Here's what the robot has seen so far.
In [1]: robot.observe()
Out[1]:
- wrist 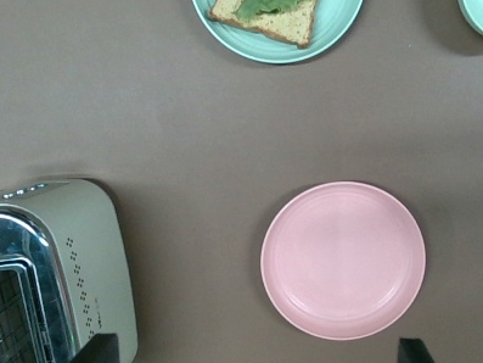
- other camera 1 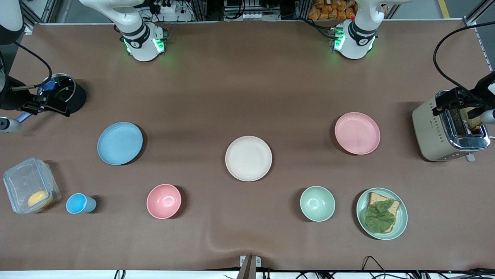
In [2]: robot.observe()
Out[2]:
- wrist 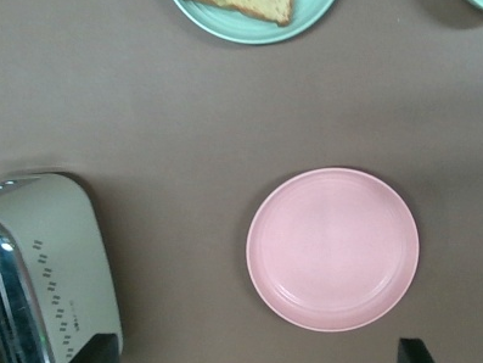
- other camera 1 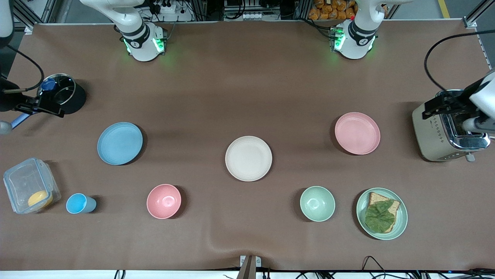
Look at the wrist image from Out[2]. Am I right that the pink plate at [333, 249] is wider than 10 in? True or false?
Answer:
false
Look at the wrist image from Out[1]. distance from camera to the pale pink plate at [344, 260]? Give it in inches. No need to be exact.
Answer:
23
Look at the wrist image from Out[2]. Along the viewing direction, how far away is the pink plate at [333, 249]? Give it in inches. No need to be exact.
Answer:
22
